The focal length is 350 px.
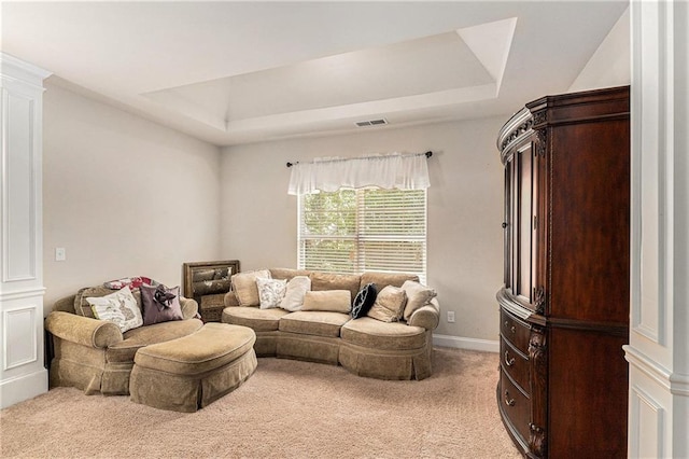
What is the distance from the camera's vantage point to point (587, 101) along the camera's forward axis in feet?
6.07

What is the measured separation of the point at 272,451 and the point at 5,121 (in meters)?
3.12

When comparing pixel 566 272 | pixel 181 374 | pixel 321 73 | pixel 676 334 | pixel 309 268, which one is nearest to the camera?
pixel 676 334

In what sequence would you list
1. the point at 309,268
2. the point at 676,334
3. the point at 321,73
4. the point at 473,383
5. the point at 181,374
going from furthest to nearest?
the point at 309,268 → the point at 321,73 → the point at 473,383 → the point at 181,374 → the point at 676,334

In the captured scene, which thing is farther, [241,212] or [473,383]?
[241,212]

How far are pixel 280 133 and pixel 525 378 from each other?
3.89m

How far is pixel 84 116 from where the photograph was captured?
3.52 m

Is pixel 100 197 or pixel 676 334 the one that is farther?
pixel 100 197

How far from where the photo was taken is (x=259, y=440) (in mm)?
2268

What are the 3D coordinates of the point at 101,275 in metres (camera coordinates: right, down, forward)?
(-2.52, 0.48, 3.67)

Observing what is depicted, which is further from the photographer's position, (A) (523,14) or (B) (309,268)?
(B) (309,268)

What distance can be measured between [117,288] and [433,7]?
3693 mm

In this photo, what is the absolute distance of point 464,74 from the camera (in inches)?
136

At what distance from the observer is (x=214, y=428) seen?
94.1 inches

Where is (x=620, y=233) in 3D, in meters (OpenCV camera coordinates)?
(1.41, 0.02, 1.81)

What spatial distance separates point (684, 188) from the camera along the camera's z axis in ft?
3.58

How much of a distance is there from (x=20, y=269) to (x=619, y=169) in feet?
13.6

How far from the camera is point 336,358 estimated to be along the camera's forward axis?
353cm

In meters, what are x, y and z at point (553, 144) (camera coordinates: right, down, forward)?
(1.15, -0.46, 1.94)

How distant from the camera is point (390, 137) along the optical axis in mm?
4441

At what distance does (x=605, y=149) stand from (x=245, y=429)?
2.74 metres

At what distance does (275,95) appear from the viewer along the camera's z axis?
423 cm

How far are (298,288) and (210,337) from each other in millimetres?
1341
